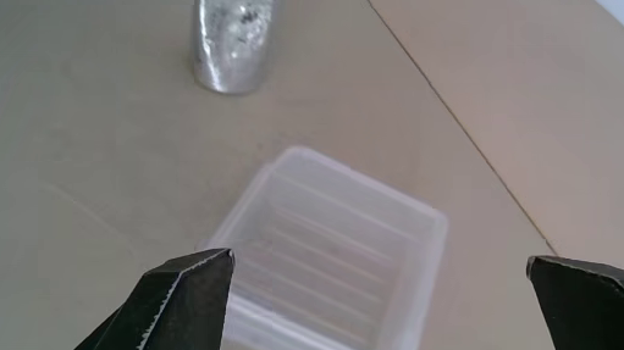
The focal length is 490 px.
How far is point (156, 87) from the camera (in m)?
0.324
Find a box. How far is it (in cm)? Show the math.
Pixel: (332, 266)
Opposite edges: (222, 223), (427, 313)
Size in pixels = √((427 − 222)² + (313 − 223)²) = 224 px
Real size ≈ 12.6 cm
Distance = focal length × real size / size in pixels = 490 × 12.6 / 224 = 27.6 cm
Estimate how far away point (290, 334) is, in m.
0.239
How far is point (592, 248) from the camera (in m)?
0.367
